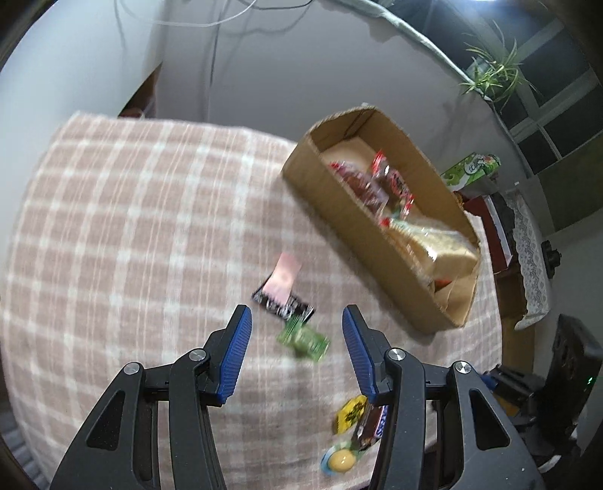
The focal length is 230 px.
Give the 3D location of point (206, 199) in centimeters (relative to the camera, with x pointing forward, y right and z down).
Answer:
(19.4, -8.2, -4.6)

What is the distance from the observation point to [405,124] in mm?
622

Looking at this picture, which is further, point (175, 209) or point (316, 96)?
point (316, 96)

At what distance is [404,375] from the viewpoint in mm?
62

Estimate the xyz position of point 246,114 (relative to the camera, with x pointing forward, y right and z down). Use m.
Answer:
(0.606, -0.155, -0.415)

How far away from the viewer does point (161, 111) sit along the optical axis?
1.784ft

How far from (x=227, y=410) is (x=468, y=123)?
953 mm

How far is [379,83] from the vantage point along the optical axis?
48.9 centimetres

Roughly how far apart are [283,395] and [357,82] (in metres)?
0.689

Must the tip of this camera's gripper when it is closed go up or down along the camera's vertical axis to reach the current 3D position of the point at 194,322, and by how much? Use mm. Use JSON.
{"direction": "down", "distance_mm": 21}

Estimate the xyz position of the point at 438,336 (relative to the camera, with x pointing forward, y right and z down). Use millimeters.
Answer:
(260, 194, 117)

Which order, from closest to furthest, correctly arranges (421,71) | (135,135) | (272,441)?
(272,441), (135,135), (421,71)

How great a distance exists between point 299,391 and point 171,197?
7.99 inches

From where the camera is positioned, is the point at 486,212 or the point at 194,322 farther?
the point at 486,212

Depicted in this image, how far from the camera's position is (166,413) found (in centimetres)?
12.4

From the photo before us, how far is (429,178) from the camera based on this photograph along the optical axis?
278 mm

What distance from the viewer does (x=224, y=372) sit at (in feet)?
0.234

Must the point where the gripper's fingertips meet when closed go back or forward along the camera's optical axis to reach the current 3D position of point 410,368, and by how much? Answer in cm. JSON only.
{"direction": "back", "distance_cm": 6.6}

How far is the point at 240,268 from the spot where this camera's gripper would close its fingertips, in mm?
78

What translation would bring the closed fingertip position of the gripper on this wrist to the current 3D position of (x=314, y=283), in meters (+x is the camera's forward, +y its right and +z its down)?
(0.082, 0.016, -0.005)

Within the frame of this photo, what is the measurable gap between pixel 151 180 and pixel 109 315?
4.91 inches

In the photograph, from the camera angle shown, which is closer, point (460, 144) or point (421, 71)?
point (421, 71)

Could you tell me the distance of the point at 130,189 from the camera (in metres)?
0.166

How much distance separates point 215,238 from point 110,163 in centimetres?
14.0

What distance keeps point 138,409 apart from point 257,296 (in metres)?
0.141

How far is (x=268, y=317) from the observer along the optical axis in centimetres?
18.6

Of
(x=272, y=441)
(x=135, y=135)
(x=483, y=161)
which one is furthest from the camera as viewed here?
(x=483, y=161)
